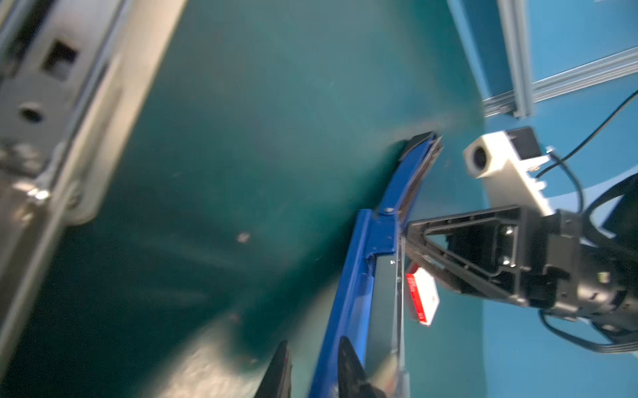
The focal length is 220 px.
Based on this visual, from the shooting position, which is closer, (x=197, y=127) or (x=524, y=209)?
(x=197, y=127)

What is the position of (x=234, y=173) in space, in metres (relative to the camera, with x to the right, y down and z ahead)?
(-0.041, -0.022, 0.113)

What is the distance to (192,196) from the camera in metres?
0.100

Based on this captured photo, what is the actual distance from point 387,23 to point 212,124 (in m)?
0.224

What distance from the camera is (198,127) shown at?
0.102 m

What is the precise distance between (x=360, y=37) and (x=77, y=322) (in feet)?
0.803

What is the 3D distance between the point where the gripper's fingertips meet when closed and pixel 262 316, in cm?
3.9

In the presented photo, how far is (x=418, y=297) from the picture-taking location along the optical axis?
0.800 ft

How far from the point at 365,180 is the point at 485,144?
0.112 meters

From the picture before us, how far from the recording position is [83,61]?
0.199 feet

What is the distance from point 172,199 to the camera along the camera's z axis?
0.310 ft

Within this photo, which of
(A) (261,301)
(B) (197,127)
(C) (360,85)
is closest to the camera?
(B) (197,127)

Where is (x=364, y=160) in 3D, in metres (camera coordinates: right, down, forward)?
(0.043, -0.048, 0.192)

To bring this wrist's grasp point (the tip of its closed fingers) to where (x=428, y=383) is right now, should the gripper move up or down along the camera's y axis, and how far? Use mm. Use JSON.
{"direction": "down", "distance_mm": 138}

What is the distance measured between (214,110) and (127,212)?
5.6cm

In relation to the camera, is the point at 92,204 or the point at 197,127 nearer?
the point at 92,204

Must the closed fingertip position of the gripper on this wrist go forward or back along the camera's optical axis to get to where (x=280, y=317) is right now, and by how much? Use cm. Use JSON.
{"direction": "forward", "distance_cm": 3.6}

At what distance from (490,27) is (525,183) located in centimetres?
44.4

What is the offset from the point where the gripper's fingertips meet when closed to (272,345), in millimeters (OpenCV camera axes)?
(-23, 15, 32)

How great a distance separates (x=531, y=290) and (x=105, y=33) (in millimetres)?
244

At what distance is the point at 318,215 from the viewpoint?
153mm

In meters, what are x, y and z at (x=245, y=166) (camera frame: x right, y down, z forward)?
(-0.036, -0.026, 0.117)

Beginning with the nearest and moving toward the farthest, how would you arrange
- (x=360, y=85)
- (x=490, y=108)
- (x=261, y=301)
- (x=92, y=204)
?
(x=92, y=204) < (x=261, y=301) < (x=360, y=85) < (x=490, y=108)

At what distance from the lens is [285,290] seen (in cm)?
13.3

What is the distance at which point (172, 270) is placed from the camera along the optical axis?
0.094 meters

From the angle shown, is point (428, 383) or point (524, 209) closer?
point (524, 209)

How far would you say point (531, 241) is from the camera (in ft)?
0.504
